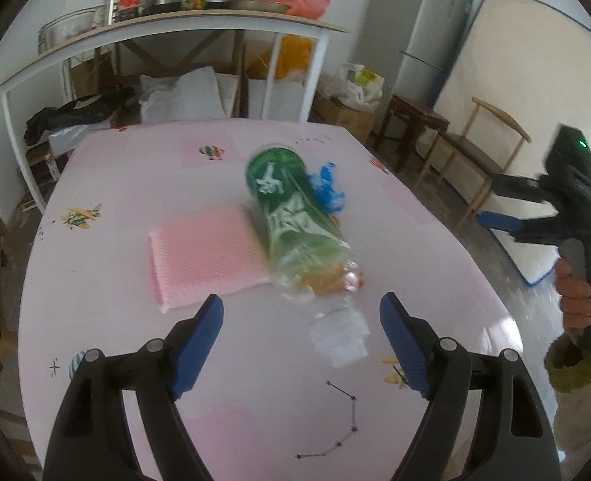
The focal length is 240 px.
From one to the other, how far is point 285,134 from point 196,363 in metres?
0.420

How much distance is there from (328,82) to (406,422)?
169.0cm

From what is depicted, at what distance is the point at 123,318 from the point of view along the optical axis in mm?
158

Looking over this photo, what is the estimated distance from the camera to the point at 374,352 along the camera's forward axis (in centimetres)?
18.3

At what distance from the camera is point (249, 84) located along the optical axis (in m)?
1.221

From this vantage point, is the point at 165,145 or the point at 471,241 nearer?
the point at 165,145

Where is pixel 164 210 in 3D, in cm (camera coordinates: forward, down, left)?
(24.6, -3.3, 15.0)

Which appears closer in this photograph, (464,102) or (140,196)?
(140,196)

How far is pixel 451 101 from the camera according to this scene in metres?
1.277

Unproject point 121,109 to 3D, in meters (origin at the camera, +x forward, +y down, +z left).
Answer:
(0.657, -0.504, 0.689)

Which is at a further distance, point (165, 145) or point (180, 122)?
point (180, 122)

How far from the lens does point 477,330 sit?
0.205 meters

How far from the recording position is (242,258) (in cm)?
18.6

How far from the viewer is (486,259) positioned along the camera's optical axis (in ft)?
3.390

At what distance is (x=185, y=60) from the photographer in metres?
1.046

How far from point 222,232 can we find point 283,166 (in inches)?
3.25

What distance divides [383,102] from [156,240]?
1787mm
